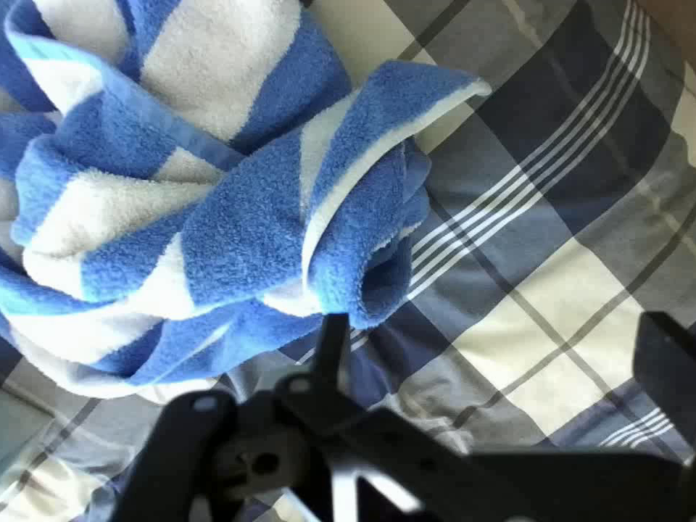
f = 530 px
The point at (447, 441) from the point at (247, 418), distance? In centimetres, please. 47.8
The point at (101, 168) from the point at (143, 164), distance? In centimetres, please. 2.6
The point at (676, 291) from the point at (430, 318), distance? In centimetres, please. 23.6
Looking at this photo, is the point at (247, 418) or the point at (676, 291) farther from where the picture was taken? point at (676, 291)
